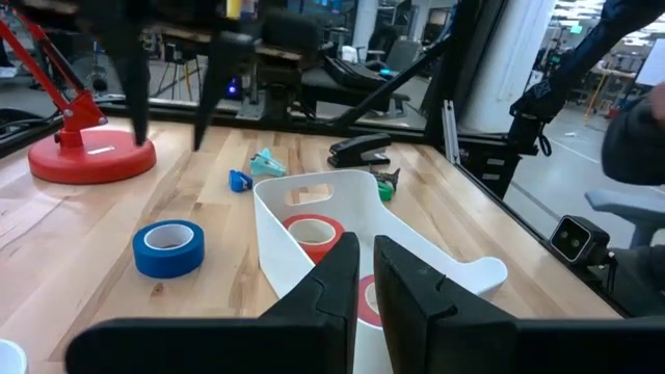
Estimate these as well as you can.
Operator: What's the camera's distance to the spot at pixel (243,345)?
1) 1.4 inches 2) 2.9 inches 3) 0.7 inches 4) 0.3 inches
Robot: 1) 1.4 inches
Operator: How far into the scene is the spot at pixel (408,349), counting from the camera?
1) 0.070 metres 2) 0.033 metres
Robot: 1) 0.070 metres
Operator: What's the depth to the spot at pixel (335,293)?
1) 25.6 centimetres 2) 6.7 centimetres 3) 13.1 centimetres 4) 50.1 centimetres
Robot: 2) 6.7 centimetres
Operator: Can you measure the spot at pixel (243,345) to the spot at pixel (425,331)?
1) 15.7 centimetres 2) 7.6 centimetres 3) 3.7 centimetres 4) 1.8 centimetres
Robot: 3) 3.7 centimetres
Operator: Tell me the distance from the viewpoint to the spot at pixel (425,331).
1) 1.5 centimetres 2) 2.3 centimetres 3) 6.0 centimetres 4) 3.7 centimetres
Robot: 3) 6.0 centimetres
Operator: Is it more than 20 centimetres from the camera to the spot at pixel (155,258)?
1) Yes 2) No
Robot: 1) Yes
